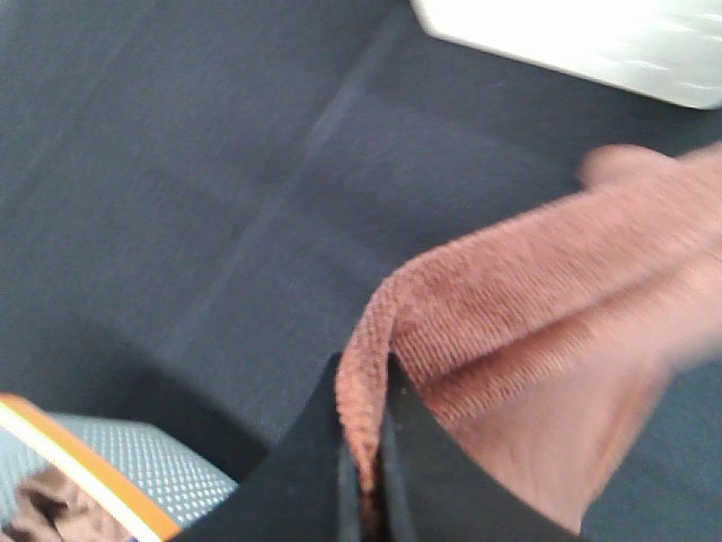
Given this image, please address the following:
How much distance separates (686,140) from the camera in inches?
19.72

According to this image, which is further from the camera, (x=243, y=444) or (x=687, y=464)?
(x=243, y=444)

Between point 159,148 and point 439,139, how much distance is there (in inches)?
13.25

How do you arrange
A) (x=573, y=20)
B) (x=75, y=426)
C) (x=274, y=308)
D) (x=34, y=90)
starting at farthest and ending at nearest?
(x=34, y=90)
(x=274, y=308)
(x=573, y=20)
(x=75, y=426)

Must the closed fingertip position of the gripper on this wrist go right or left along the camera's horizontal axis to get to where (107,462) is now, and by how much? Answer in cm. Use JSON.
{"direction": "left", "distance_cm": 16.5}

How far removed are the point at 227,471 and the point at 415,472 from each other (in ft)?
1.64

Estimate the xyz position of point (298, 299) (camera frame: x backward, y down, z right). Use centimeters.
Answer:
(-55.7, 5.4, -6.1)

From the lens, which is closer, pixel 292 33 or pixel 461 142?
pixel 461 142

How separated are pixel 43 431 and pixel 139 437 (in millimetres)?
82

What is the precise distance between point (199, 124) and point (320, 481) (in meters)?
0.65

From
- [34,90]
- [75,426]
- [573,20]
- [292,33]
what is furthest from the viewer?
[34,90]

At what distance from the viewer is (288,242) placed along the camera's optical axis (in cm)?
58.1

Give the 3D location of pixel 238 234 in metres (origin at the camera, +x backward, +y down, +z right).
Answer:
(-0.601, -0.013, -0.130)

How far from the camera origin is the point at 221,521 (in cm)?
6.2

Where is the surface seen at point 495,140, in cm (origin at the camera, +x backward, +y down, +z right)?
(-55.2, -10.4, 13.5)

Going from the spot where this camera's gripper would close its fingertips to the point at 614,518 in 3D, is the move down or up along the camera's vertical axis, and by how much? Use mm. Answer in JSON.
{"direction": "down", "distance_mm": 175}

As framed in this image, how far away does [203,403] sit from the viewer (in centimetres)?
55.0

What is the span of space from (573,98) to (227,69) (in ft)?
1.31

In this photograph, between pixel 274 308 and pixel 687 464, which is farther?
pixel 274 308

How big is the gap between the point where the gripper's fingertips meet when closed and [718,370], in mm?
429

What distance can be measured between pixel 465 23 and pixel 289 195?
25.9 centimetres

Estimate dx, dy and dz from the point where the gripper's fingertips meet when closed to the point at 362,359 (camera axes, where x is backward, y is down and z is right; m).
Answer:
(0.011, -0.009, 0.001)

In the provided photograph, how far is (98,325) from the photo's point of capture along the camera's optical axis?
2.015 ft

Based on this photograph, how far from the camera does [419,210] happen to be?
0.55 meters

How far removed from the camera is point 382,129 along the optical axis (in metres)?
0.59

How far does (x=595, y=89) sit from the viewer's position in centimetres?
54.0

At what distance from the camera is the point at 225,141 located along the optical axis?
2.122 ft
